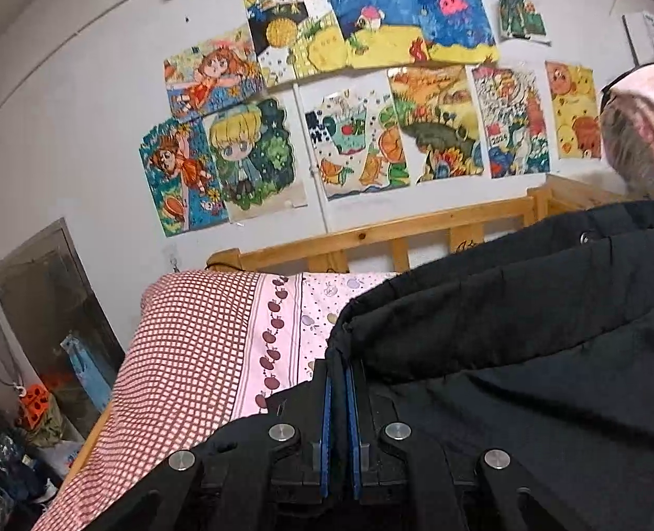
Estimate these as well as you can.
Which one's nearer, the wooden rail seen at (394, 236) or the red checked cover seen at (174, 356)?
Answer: the red checked cover
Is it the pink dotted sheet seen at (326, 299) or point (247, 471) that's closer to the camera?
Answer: point (247, 471)
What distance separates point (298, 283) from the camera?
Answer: 48.9 cm
